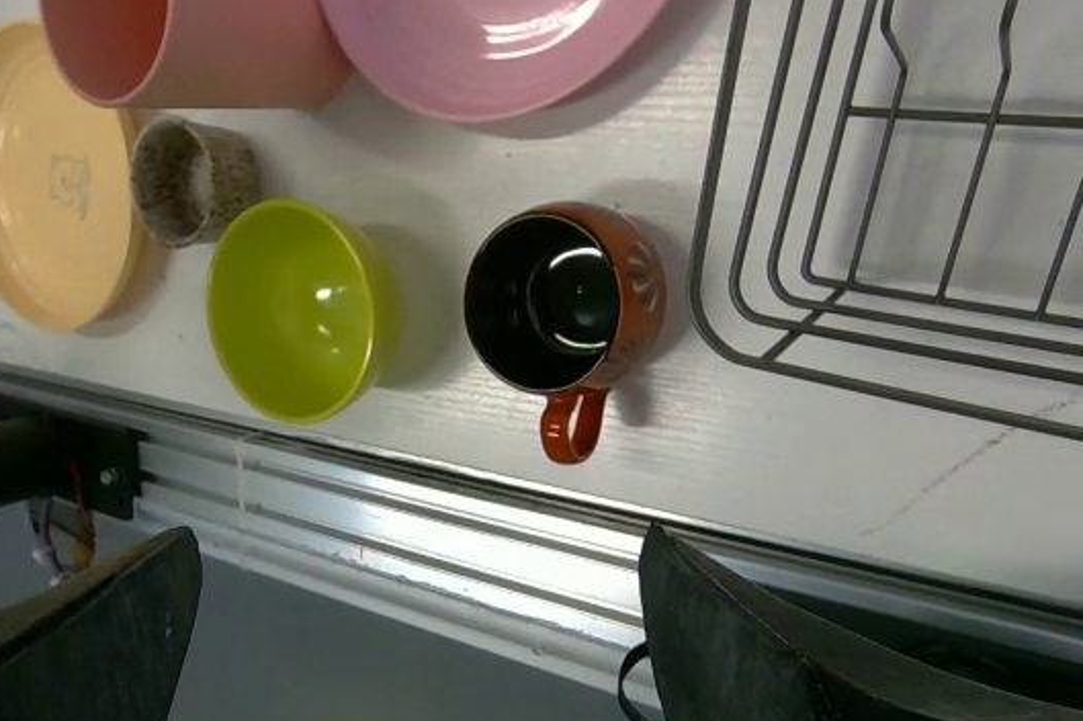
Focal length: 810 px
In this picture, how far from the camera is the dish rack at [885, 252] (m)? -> 0.310m.
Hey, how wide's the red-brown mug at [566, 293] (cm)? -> 7.9cm.
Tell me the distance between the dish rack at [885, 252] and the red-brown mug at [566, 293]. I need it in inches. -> 5.0in.
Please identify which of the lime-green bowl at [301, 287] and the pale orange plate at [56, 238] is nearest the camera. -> The lime-green bowl.
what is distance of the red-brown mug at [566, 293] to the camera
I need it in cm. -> 36.1cm.
